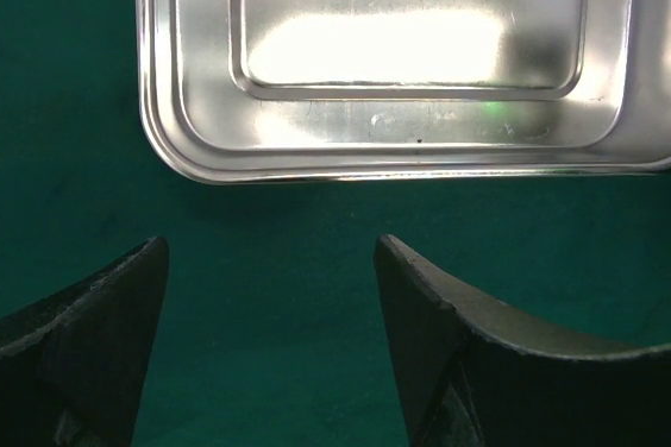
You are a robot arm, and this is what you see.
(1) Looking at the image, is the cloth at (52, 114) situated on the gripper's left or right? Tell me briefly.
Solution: Hmm, left.
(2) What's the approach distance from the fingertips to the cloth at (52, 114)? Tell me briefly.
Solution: About 0.07 metres, forward only.
